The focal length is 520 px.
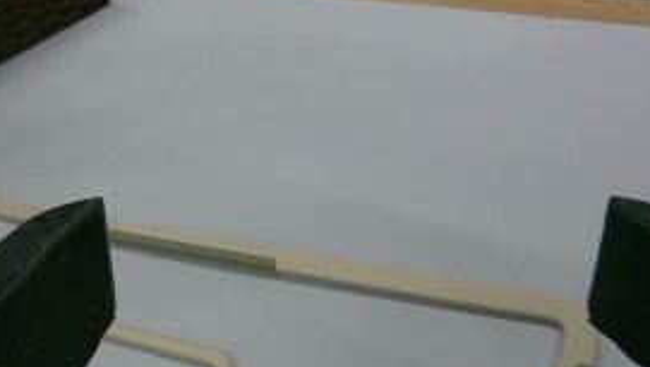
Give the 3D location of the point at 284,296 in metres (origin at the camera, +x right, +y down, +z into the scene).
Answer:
(-0.019, 0.051, 0.234)

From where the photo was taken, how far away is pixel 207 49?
0.43 metres

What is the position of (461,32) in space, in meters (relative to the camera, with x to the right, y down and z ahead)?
(0.103, -0.114, 0.398)

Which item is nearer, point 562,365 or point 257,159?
point 562,365

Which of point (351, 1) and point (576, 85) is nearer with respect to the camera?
point (576, 85)

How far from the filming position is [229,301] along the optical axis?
236mm

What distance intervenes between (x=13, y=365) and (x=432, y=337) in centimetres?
17.3

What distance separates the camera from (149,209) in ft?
0.95

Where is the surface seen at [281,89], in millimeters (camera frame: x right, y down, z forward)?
(-31, -66, 369)

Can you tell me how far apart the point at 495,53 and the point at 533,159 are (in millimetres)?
116

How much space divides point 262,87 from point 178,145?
7.8cm

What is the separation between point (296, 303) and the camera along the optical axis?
23.0cm

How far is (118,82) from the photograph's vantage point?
41.0 cm

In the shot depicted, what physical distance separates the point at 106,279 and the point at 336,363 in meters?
0.14

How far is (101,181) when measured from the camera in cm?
31.5

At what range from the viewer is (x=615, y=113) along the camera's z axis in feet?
0.99

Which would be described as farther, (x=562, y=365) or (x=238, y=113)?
(x=238, y=113)

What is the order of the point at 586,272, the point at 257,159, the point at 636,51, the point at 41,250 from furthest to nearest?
the point at 636,51, the point at 257,159, the point at 586,272, the point at 41,250

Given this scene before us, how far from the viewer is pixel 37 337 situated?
0.07 m

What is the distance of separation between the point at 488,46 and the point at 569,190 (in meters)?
0.15

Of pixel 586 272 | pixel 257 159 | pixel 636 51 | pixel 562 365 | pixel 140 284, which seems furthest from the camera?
pixel 636 51

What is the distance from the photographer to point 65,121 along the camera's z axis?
14.77 inches

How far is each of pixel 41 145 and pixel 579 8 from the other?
0.43 metres
